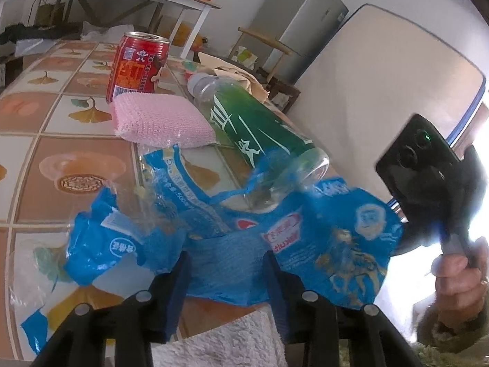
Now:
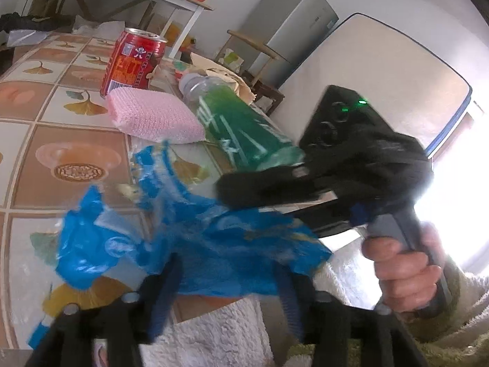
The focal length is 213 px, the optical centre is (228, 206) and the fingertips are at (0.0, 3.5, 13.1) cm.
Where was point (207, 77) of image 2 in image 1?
[217, 77]
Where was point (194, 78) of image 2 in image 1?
[203, 78]
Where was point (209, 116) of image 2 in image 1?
[225, 117]
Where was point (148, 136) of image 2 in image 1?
[153, 143]
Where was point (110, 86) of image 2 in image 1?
[115, 91]
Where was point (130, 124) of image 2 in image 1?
[132, 132]
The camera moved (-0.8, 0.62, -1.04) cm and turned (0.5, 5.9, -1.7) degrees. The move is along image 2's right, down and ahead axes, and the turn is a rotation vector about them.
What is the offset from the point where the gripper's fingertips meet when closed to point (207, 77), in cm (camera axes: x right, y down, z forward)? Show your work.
Same point in image 1: (217, 77)
Lens distortion: too large to triangulate
Depth by eye ≈ 23.5 cm
Right of the camera ≈ -2.7 cm
Down from the camera ≈ -16.3 cm
Offset = (right, down, depth) − fingertips = (-2.7, -16.3, 23.5) − (0.0, 3.5, 13.1) = (-2.7, -19.8, 10.4) cm
Between the fingers? no
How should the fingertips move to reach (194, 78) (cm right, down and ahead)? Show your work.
Same point in image 1: (203, 78)
Lens distortion: too large to triangulate
Depth by eye ≈ 23.4 cm
Right of the camera ≈ -4.4 cm
Down from the camera ≈ -16.3 cm
Offset = (right, down, depth) − fingertips = (-4.4, -16.3, 23.4) − (0.0, 3.5, 13.1) = (-4.4, -19.8, 10.3) cm
Between the fingers? no
